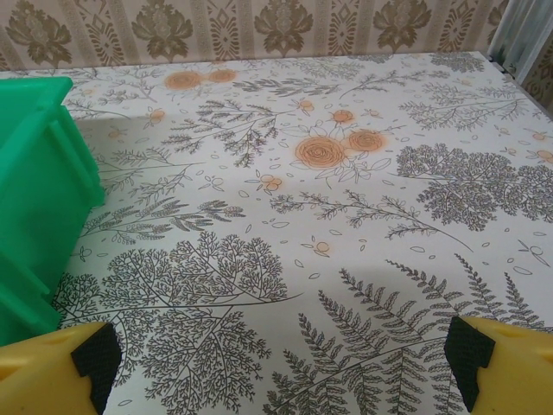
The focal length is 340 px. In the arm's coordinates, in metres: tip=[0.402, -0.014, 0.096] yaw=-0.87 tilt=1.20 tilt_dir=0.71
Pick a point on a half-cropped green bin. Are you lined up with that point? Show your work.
Half-cropped green bin: at (34, 181)
Where the gripper would land if lowered straight down: (286, 409)
Offset right in the image ≈ -0.124 m
Offset up in the image ≈ 0.087 m
Image right, in the arm's axes = (cos(yaw), sin(yaw)) = (cos(-0.87), sin(-0.87)) = (0.645, -0.764)
Image up, in the arm's axes = (-sin(yaw), cos(yaw)) = (0.764, 0.645)
Move = offset right × image right + offset up × image up = -0.124 × (0.645, -0.764) + 0.087 × (0.764, 0.645) = (-0.014, 0.151) m
New position = tip + move = (0.402, -0.014) + (-0.014, 0.151) = (0.388, 0.137) m
Length of the move = √((-0.014)² + 0.151²) = 0.152 m
Lined up (within 0.02 m)? 0.152 ≥ 0.02, so no
